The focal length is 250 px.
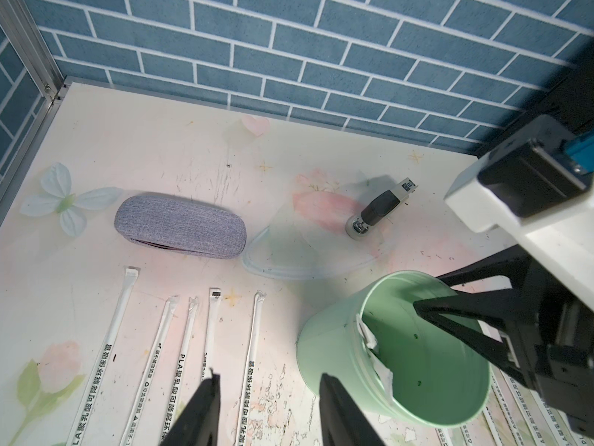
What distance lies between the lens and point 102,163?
341mm

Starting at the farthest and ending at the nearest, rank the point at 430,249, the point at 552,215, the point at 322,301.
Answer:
1. the point at 430,249
2. the point at 322,301
3. the point at 552,215

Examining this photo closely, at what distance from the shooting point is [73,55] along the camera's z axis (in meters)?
0.395

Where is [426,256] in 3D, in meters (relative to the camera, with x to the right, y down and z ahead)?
(0.212, 0.054, 0.441)

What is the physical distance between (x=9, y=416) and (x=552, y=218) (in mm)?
421

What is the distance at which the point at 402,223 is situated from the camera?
1.507ft

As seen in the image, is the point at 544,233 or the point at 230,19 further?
the point at 230,19

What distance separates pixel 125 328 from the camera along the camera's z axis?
0.257 meters

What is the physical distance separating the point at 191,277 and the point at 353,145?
38.4 centimetres

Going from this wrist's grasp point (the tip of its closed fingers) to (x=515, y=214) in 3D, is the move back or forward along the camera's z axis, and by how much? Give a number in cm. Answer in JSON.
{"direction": "forward", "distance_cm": 2.8}

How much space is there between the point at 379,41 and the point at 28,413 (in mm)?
628

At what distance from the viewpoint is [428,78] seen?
1.611ft

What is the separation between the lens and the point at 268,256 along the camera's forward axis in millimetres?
352

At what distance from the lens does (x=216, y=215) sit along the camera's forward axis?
318mm

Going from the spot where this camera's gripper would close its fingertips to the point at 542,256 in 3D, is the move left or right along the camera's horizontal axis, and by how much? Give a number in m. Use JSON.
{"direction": "right", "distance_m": 0.112}

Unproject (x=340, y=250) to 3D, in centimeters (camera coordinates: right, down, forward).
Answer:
(6.4, 4.1, 39.4)

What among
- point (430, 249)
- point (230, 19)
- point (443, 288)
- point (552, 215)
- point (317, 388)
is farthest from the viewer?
point (430, 249)

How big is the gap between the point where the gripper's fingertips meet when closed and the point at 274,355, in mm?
225

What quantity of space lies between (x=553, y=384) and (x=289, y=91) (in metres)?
0.485

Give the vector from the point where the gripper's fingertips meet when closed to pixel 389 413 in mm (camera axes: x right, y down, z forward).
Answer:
(72, 63, 77)

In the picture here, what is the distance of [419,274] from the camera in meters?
0.220

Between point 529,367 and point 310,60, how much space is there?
17.98 inches

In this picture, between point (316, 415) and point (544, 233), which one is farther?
point (316, 415)

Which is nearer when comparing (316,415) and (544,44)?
(316,415)

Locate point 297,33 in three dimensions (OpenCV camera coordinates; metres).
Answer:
(-0.003, -0.275, 0.410)

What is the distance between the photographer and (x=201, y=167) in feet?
1.274

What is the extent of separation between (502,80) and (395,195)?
1.003ft
